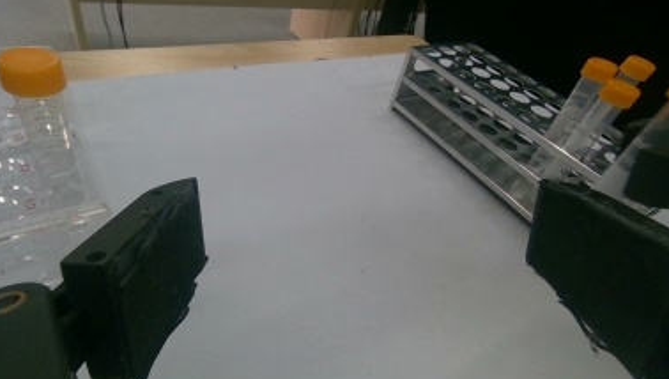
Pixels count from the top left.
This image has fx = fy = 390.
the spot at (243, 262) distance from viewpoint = 24.1 cm.
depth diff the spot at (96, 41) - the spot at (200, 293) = 120.1 cm.
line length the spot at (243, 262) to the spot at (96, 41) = 156.9 cm.
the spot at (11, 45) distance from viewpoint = 154.4 cm.
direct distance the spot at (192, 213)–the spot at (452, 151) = 32.4 cm.
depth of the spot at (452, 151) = 37.6 cm.
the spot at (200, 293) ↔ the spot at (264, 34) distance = 217.8 cm.
